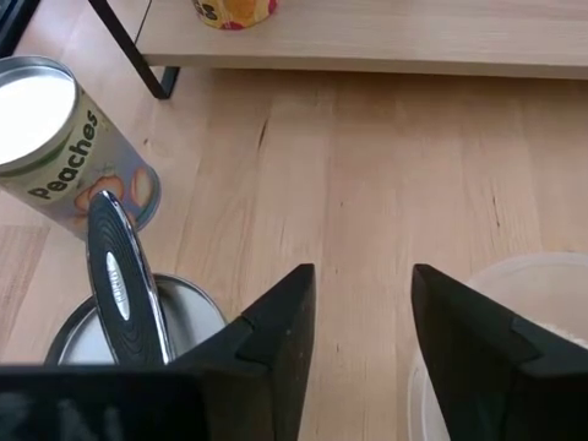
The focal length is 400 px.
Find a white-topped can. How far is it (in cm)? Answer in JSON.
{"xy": [28, 132], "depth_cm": 18.5}
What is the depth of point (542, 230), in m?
0.255
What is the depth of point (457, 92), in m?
0.304
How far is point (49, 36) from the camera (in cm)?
34.6
